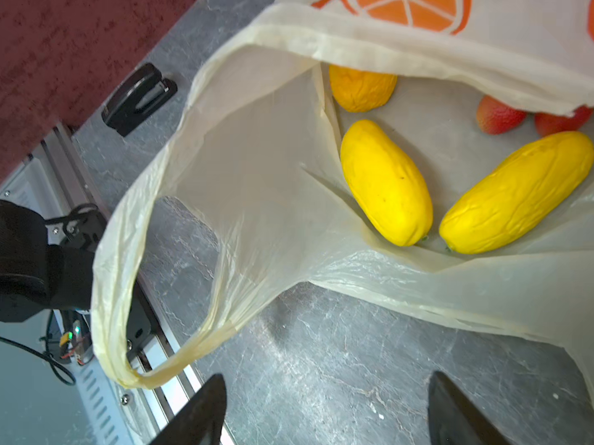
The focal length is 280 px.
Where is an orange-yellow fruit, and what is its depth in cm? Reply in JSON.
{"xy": [360, 90], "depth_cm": 27.0}
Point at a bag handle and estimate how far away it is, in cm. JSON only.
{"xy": [111, 291], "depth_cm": 14.4}
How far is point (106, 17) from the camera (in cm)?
43.5
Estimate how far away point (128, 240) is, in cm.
14.5
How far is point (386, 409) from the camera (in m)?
0.231
